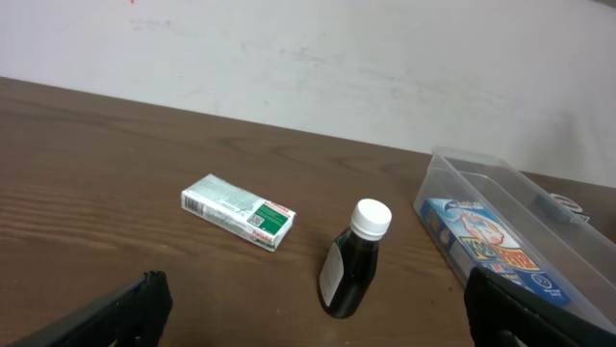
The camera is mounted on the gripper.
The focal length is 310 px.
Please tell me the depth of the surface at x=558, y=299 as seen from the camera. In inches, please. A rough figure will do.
11 inches
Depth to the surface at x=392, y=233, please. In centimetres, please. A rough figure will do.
42 centimetres
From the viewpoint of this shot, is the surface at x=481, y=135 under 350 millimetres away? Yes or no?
No
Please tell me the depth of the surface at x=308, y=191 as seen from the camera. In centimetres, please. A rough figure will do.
46 centimetres
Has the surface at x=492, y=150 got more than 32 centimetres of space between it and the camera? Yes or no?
Yes
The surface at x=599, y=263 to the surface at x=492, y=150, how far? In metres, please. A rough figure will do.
0.41 metres
